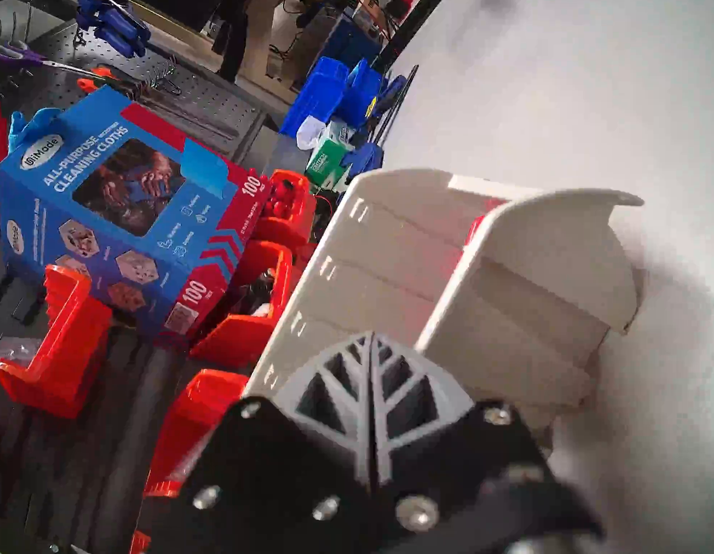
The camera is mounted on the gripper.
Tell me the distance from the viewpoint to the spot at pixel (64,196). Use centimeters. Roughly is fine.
28 cm
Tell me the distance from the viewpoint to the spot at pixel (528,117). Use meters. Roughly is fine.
0.29 m
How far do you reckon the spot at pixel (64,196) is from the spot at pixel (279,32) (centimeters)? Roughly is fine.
157 cm
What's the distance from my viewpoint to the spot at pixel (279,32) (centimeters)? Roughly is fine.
145 cm
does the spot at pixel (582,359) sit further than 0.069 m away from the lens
yes
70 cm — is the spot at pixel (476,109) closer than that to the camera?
yes
